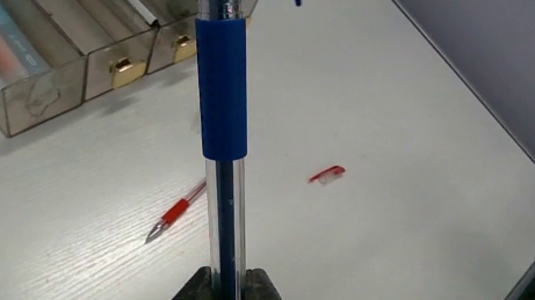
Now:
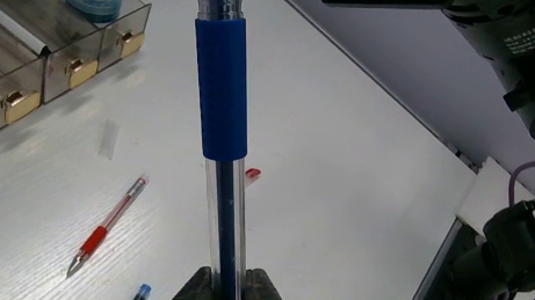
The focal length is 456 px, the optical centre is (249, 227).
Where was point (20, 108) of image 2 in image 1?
[126, 75]
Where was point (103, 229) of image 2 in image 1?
[186, 202]
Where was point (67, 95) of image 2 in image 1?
[170, 69]
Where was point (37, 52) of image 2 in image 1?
[149, 24]
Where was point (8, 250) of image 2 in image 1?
[96, 208]
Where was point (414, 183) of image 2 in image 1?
[503, 206]
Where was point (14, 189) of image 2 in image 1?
[109, 151]
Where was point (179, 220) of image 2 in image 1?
[258, 205]
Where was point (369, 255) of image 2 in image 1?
[444, 273]
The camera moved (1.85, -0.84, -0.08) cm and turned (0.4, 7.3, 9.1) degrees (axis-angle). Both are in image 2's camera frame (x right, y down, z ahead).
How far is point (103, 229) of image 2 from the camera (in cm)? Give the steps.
Match in image 1: (186, 202)
Lens distortion: small
Corrected for the turn = (186, 202) rotated by (-0.4, -7.3, -9.1) degrees = (123, 220)
Disparity in x = 123 − 103 = 20 px
Pixels from centre = 123 − 249 = -126 px
Depth = (focal length × move right − pixels from centre × move ahead) / disparity = (456 × 1.85 − (-126) × (-0.08)) / 20 = (843.6 − 10.08) / 20 = 833.52 / 20 = 41.7 cm
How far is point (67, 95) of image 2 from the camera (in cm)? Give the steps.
Match in image 1: (170, 69)
Lens distortion: small
Corrected for the turn = (170, 69) rotated by (-0.4, -7.3, -9.1) degrees = (84, 87)
Disparity in x = 84 − 67 = 17 px
Pixels from centre = 84 − 249 = -165 px
Depth = (focal length × move right − pixels from centre × move ahead) / disparity = (456 × 1.85 − (-165) × (-0.08)) / 17 = (843.6 − 13.2) / 17 = 830.4 / 17 = 48.8 cm
